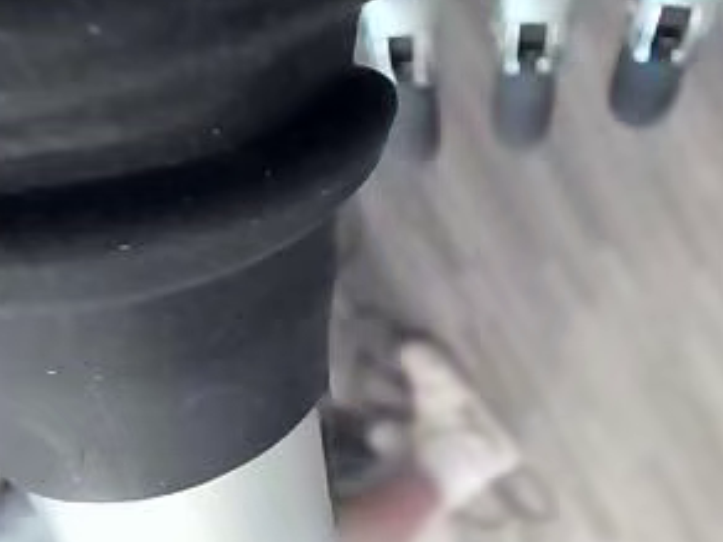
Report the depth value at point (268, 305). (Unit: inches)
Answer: roughly 3.2 in
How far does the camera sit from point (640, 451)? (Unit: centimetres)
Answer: roughly 104.4 cm
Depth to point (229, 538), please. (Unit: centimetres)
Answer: roughly 10.0 cm
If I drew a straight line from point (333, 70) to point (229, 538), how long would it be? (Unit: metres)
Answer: roughly 0.063 m
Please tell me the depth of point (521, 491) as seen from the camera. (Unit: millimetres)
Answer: roughly 1344 mm
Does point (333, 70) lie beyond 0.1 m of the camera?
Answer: no
